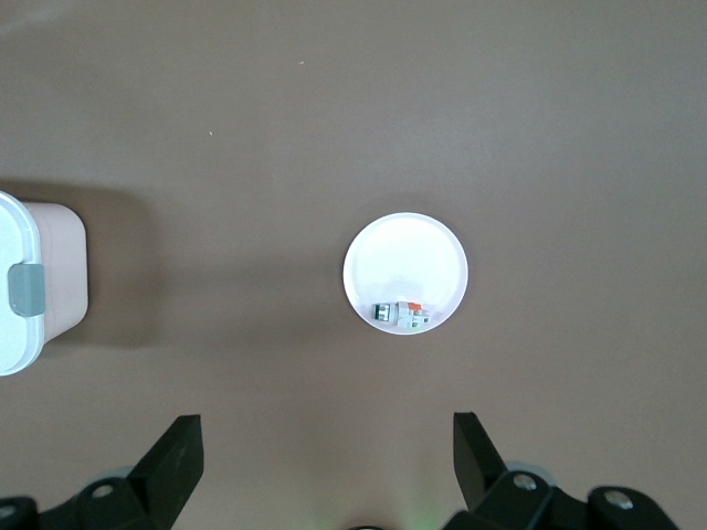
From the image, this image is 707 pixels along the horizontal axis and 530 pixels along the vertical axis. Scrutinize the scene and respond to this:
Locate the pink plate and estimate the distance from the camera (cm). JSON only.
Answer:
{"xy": [404, 258], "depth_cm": 64.9}

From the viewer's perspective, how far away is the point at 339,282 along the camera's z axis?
661mm

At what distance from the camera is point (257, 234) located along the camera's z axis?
2.145 feet

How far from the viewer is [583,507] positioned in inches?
3.97

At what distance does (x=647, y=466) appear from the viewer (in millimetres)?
689

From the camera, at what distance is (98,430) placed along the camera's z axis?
71.8 centimetres

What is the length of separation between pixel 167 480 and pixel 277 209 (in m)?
0.549

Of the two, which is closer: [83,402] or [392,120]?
[392,120]

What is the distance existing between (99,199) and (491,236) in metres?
0.600

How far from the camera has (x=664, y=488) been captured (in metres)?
0.694

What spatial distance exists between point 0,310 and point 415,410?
23.20 inches

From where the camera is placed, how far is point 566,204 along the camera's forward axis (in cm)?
62.9

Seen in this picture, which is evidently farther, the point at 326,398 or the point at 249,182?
the point at 326,398

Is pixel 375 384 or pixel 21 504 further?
pixel 375 384

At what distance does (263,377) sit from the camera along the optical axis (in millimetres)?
691

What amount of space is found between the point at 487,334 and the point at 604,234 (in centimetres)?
22.8

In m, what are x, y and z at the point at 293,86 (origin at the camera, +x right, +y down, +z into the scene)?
(-0.091, -0.261, 0.617)

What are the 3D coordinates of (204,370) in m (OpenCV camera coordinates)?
(-0.246, 0.169, 0.693)
